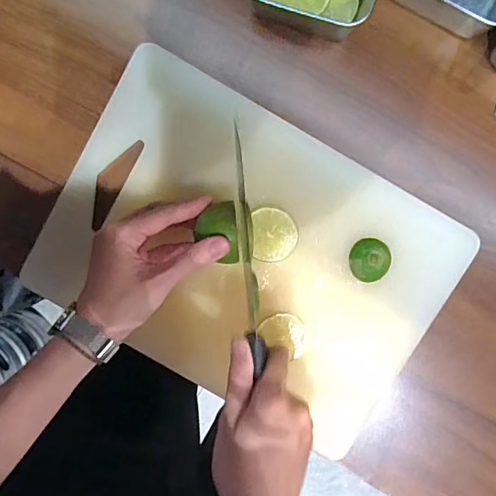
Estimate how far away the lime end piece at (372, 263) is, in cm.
41.0
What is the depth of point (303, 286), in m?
0.411
